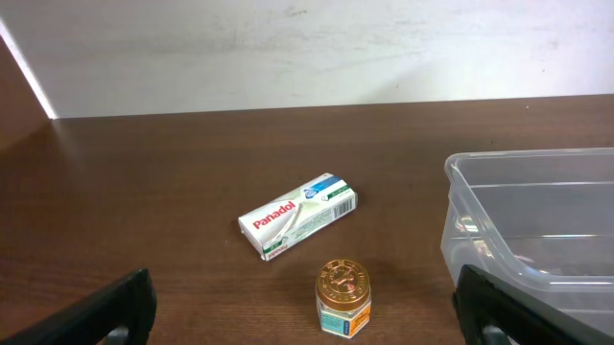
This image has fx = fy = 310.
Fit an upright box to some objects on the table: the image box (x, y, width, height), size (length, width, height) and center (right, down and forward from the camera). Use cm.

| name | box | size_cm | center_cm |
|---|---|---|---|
| small jar with gold lid | [316, 260, 55, 78] | [3.8, 3.5, 5.2] | [2.9, 10.1, 23.8] |
| white Panadol box | [238, 173, 119, 88] | [12.3, 4.6, 3.3] | [-0.6, 4.7, 33.6] |

